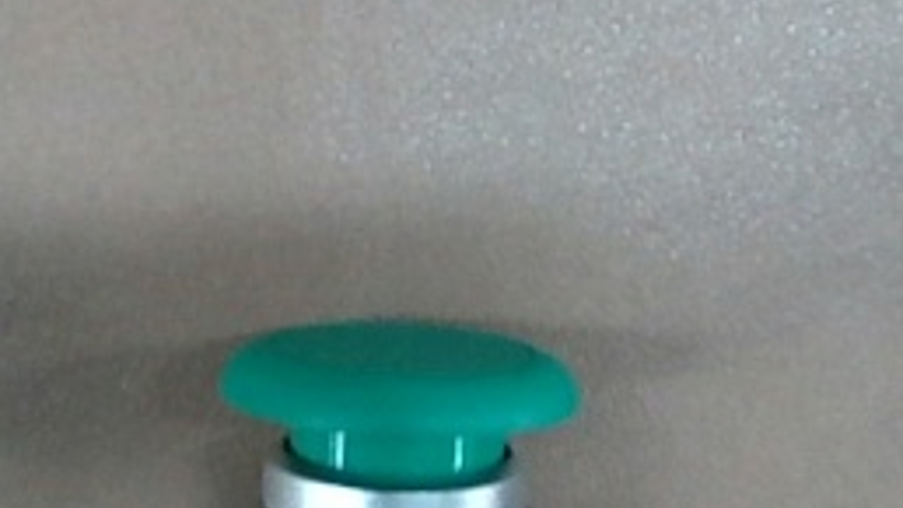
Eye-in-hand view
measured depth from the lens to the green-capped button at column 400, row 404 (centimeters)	13
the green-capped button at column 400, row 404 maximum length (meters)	0.04
